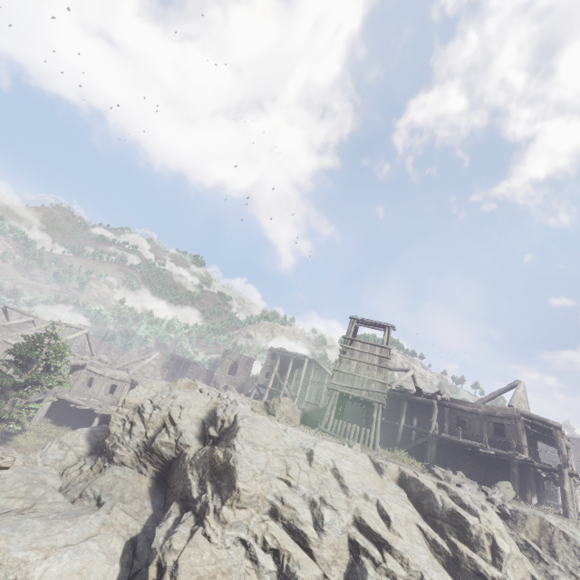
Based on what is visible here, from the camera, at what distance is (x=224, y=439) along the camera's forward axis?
474 inches

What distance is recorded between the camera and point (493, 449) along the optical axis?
18500 millimetres

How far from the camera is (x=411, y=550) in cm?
948

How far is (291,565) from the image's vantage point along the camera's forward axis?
884cm

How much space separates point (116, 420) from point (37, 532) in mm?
5819

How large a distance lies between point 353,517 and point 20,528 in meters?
10.4

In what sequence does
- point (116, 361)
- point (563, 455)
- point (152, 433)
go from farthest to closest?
1. point (116, 361)
2. point (563, 455)
3. point (152, 433)

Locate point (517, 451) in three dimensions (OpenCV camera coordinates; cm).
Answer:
(1525, 1083, 1941)

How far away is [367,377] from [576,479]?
48.9 feet

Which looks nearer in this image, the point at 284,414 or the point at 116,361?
the point at 284,414

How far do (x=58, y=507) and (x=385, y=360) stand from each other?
59.3 ft

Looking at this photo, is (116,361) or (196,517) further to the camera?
(116,361)

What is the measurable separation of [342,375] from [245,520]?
464 inches

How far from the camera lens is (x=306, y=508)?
9.99 m

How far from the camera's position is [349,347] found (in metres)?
20.7

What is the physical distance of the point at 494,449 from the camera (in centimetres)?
1847

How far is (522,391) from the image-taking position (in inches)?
917

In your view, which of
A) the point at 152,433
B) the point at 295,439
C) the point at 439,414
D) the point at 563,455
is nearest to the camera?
the point at 295,439

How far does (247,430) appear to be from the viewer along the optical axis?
1171 cm

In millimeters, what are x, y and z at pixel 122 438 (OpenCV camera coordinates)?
(-7887, 6989, 13680)

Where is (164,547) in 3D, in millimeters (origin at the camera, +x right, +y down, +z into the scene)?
(-3760, 7724, 8688)

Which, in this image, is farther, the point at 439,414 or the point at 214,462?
the point at 439,414

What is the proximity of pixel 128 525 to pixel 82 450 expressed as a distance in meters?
6.09
